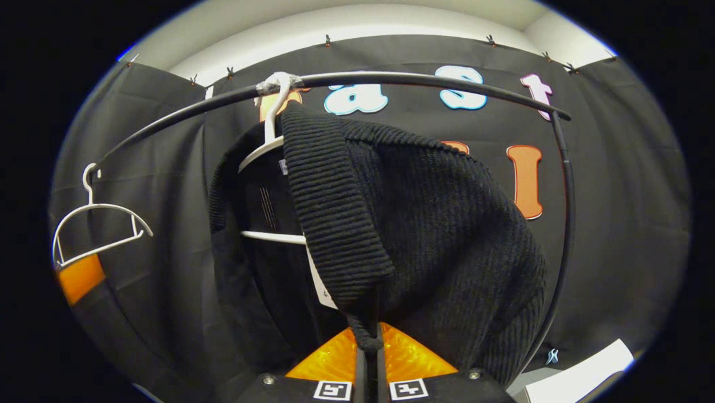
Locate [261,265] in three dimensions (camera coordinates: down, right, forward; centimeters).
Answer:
(8.6, -11.8, 23.3)

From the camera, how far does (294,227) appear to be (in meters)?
0.20

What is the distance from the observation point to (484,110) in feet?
2.20

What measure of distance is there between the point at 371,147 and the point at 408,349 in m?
0.13

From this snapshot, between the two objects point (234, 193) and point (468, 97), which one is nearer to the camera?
point (234, 193)

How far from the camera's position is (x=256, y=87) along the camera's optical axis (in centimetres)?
18.9

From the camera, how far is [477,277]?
0.09 metres

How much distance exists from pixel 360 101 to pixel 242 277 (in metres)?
0.79

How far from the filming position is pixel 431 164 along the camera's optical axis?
10.1 centimetres

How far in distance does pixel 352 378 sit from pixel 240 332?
24.2cm

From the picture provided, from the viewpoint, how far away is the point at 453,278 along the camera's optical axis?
0.10 metres

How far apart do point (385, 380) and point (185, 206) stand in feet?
3.74

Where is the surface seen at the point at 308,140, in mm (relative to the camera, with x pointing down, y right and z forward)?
(-40, -28, 118)

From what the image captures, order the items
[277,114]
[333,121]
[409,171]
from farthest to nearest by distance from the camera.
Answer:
[277,114] > [333,121] > [409,171]

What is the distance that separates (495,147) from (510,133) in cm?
11.6

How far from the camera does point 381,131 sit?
118mm

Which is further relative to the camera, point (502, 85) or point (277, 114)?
point (502, 85)

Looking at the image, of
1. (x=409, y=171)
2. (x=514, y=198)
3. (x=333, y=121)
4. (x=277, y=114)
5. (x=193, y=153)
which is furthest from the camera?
(x=193, y=153)

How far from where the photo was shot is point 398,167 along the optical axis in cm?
11.1

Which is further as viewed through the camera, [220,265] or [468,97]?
[468,97]

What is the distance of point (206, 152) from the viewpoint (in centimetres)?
87.3

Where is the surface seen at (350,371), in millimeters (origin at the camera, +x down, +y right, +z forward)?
(87, -4, 69)

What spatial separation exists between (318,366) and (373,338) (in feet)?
0.12
